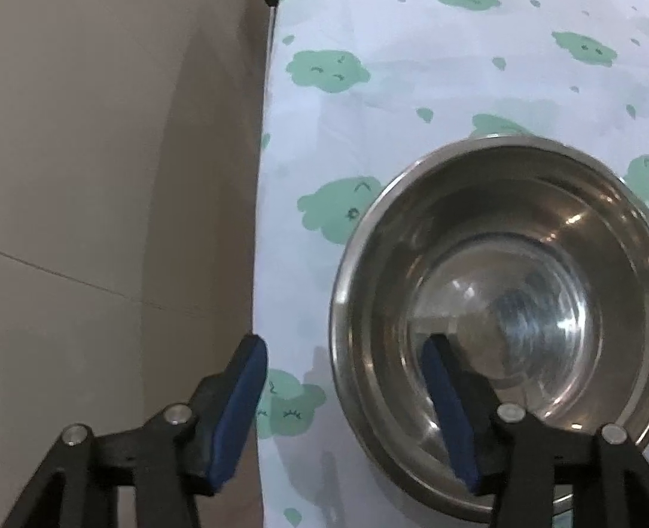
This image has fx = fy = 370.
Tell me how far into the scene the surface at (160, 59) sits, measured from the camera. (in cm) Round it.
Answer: 51cm
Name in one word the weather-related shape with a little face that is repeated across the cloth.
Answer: Cloud
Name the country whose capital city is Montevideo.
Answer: Uruguay
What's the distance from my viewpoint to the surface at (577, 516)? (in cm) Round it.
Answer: 5cm
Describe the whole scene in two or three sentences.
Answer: A shiny, empty metal bowl sits on a white cloth printed with green clouds and drops. Two black gripper fingers with blue pads reach in from the bottom of the view, one of them over the bowl. Beyond the cloth's left edge is a plain beige-grey tiled surface.
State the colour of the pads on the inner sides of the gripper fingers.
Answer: Dark blue
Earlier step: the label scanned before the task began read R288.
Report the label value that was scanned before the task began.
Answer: The scanned label read R288.
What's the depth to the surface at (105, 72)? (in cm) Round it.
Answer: 38cm
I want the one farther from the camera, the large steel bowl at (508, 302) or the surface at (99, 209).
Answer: the surface at (99, 209)
